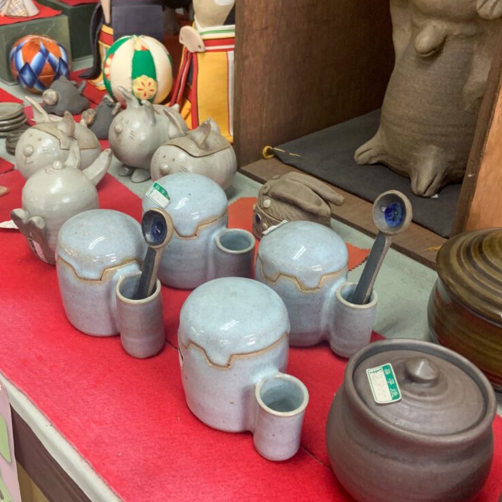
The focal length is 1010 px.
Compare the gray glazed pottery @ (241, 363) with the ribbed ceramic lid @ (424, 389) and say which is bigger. The gray glazed pottery
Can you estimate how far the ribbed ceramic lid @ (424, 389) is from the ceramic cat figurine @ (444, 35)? 15.0 inches
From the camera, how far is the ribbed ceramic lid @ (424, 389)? 24.8 inches
